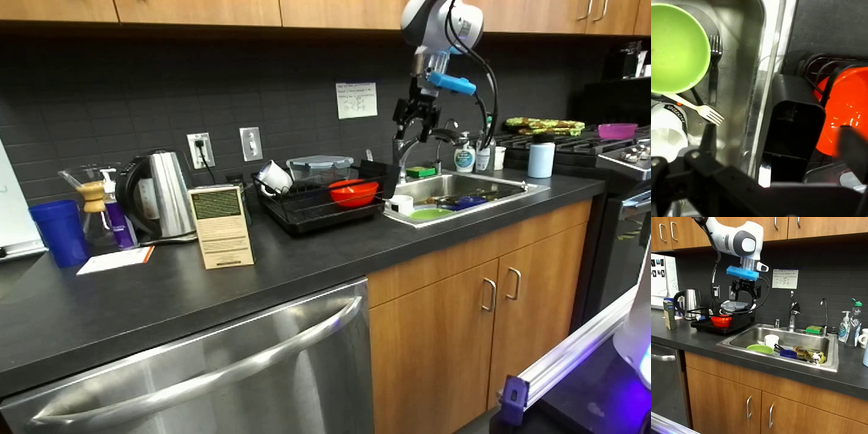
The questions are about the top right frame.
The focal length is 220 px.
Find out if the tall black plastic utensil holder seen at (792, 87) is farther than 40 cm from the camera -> No.
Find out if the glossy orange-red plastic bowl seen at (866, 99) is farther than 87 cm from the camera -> No.
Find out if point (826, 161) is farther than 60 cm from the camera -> No.
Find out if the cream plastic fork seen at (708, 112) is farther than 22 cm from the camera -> Yes.
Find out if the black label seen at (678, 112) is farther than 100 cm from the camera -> No.
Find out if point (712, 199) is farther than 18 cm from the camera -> No.
